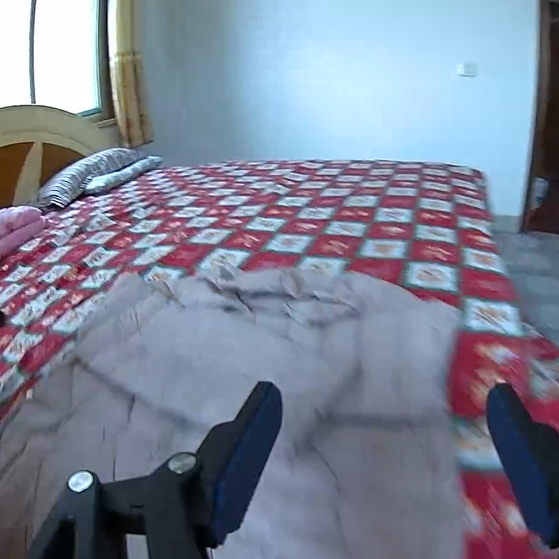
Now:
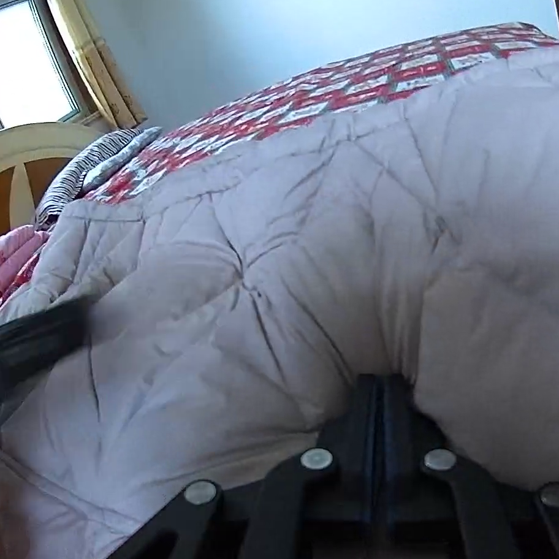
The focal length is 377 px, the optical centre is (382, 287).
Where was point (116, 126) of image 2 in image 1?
[126, 140]
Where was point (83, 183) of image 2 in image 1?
[86, 186]
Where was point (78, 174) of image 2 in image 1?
[84, 176]
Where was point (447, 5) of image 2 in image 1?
[431, 124]
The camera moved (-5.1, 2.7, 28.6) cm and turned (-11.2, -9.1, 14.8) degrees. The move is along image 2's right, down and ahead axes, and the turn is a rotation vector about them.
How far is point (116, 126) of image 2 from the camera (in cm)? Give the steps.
In image 1: (126, 140)
Lens distortion: too large to triangulate
Depth ≈ 148.2 cm
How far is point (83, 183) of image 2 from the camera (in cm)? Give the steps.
In image 1: (86, 186)
Lens distortion: too large to triangulate
Depth ≈ 106.0 cm
